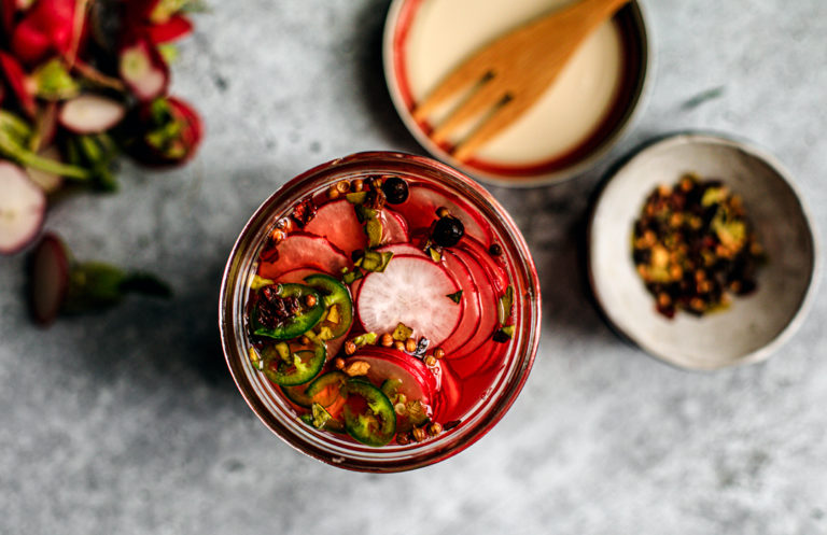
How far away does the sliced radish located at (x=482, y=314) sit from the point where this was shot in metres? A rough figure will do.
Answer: 0.22m.
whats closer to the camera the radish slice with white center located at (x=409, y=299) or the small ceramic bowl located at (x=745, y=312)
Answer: The radish slice with white center.
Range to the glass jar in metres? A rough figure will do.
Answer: 0.22m.
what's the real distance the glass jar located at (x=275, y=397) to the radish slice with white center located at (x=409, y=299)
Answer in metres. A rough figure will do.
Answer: 0.05m.
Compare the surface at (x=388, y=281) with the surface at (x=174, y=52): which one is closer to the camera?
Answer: The surface at (x=388, y=281).
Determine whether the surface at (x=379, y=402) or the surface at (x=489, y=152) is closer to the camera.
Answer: The surface at (x=379, y=402).
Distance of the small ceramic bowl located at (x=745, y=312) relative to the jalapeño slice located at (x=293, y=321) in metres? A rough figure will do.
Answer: 0.19m.
